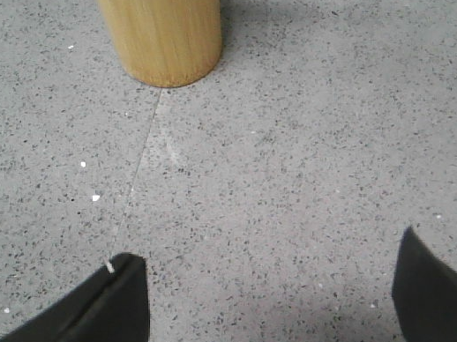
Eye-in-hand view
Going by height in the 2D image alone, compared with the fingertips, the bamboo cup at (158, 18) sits higher.
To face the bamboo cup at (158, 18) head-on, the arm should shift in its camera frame up.
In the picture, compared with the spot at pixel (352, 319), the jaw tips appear higher.
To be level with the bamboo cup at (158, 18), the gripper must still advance 18cm.
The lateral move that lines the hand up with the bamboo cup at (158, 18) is 7cm left.
